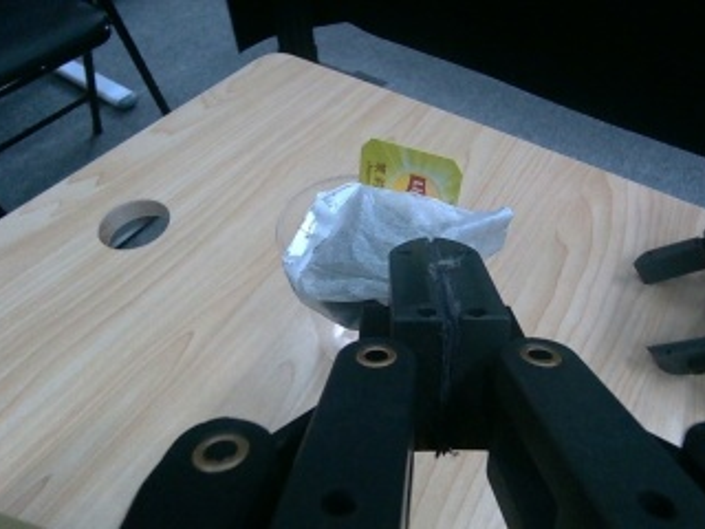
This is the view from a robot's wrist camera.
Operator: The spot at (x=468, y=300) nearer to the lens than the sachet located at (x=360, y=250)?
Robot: Yes.
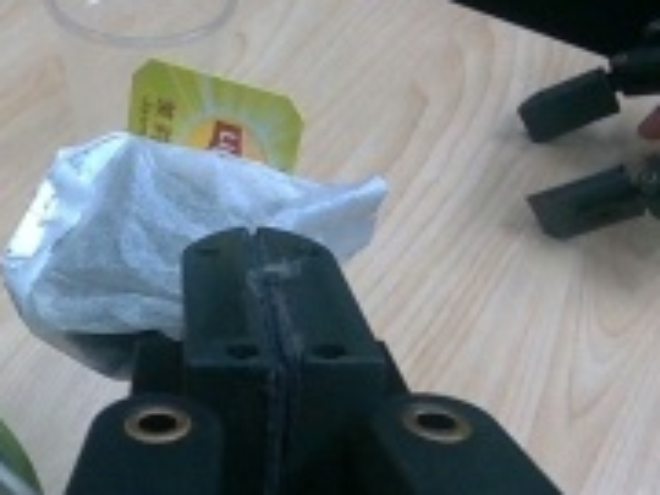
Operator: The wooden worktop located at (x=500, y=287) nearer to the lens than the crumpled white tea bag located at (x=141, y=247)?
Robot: No.
